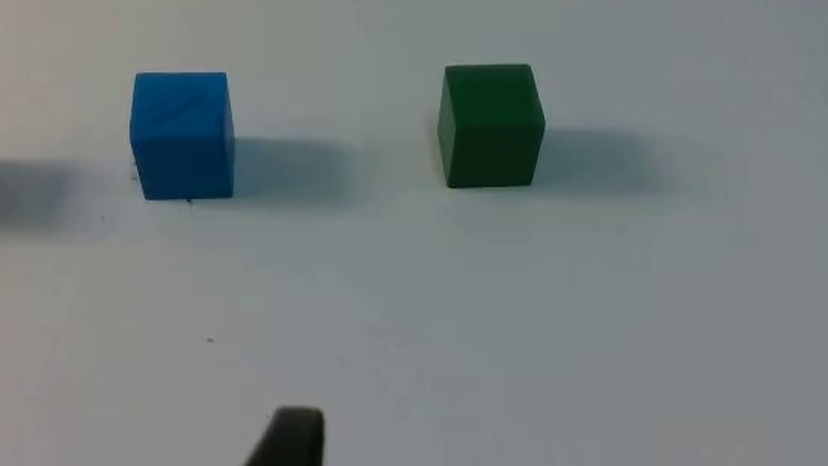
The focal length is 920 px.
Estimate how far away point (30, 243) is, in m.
0.487
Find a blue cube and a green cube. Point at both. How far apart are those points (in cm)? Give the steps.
Blue cube: at (184, 134), depth ≈ 47.3 cm
Green cube: at (490, 125), depth ≈ 48.4 cm
Offset across the image ≈ 15.9 cm
Depth offset = 48.4 − 47.3 = 1.1 cm
Distance = √(offset across the image² + depth offset²) = √(15.9² + 1.1²) = 15.9 cm
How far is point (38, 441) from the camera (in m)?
0.414
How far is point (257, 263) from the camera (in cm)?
48.2
